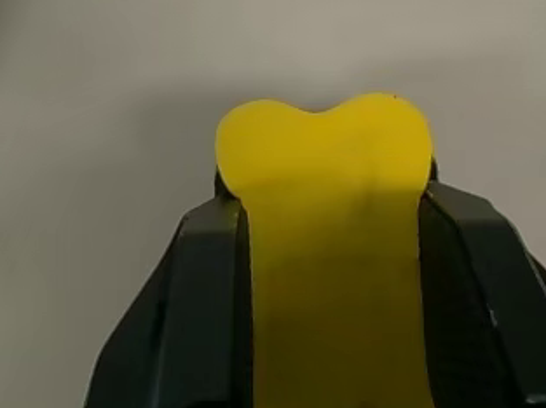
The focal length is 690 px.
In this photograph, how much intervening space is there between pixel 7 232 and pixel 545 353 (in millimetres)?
81

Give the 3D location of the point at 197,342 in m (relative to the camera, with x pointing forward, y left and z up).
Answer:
(0.067, 0.007, -0.013)

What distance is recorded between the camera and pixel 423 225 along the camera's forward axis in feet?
0.30

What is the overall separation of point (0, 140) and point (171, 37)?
33mm

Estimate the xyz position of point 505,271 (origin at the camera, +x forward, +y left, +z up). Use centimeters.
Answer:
(7.3, -2.4, -0.7)

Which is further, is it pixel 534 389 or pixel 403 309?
pixel 403 309

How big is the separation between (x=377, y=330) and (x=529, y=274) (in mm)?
25

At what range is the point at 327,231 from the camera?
0.303 ft

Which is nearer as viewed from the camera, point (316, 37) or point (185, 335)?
point (185, 335)

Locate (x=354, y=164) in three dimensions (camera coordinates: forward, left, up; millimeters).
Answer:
(93, -11, 5)

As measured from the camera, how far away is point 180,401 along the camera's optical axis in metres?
0.06

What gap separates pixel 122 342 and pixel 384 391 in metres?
0.04

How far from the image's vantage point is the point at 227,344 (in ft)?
0.22

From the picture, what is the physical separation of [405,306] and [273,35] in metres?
0.05

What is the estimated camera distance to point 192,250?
0.255ft

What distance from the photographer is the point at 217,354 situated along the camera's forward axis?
0.07 metres

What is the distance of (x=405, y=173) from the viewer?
0.09m

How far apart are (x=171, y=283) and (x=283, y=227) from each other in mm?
23

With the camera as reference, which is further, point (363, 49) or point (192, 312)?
point (363, 49)

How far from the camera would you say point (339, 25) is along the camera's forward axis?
0.12 meters

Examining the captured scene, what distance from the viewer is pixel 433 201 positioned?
0.09 metres
